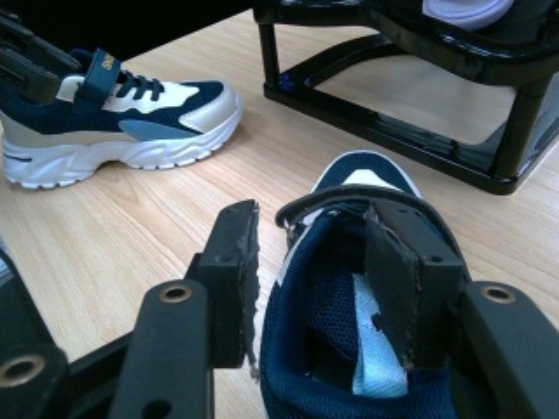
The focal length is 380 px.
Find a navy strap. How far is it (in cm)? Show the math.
Location: (105, 68)
Endpoints: (84, 112), (109, 57)
Apparent size = sqrt((109 - 84)^2 + (112 - 57)^2) = 60 px
Real size ≈ 5.0 cm
Distance from the camera = focal length * real size / apparent size = 380 * 5.0 / 60 = 31.7 cm
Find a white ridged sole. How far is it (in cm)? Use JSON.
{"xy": [48, 168], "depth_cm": 33.5}
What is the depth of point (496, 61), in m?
0.216
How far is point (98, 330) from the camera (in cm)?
23.5
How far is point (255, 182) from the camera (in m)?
0.318
